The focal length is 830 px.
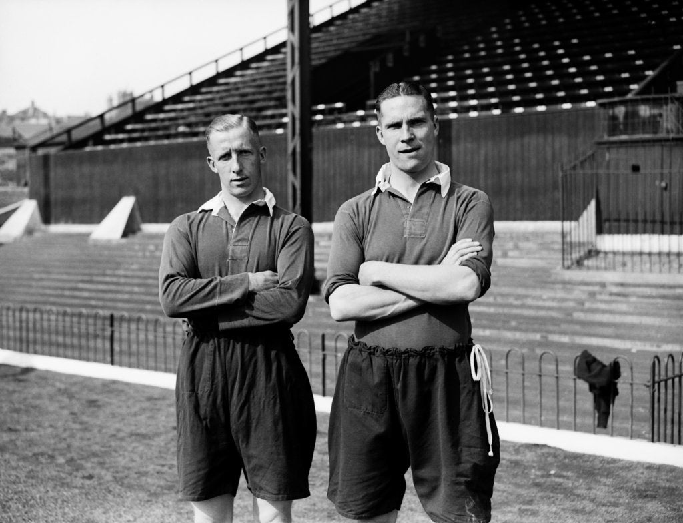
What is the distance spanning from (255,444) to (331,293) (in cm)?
69

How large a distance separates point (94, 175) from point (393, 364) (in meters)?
24.7

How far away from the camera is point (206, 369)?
328cm

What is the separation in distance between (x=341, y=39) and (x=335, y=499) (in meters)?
25.2

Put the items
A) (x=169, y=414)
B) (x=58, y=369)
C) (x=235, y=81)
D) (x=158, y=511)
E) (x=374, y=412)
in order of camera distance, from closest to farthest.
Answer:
(x=374, y=412) < (x=158, y=511) < (x=169, y=414) < (x=58, y=369) < (x=235, y=81)

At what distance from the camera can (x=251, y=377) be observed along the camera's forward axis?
3256 mm

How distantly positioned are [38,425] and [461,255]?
5416 mm

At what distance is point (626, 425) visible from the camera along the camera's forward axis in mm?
7270

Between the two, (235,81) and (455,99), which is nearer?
(455,99)

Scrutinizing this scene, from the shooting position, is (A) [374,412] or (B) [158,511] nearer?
(A) [374,412]

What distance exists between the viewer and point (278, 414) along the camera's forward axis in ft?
10.6

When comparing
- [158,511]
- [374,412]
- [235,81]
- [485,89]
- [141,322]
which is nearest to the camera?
[374,412]

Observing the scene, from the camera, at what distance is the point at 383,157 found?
62.9 ft

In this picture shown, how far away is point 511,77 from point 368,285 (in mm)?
17847

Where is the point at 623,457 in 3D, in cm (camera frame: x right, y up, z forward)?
(202, -141, 593)

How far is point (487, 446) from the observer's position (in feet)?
9.80

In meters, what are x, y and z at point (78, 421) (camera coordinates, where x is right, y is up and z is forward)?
(-2.35, -1.43, 7.40)

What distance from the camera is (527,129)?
56.6 feet

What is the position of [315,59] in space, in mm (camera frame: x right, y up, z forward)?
(-816, 6272, 25625)

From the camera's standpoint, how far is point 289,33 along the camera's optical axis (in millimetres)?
15461

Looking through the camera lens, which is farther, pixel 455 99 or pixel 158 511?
pixel 455 99

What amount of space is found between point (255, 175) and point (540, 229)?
47.6 feet

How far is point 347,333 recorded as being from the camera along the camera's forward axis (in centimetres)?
1167
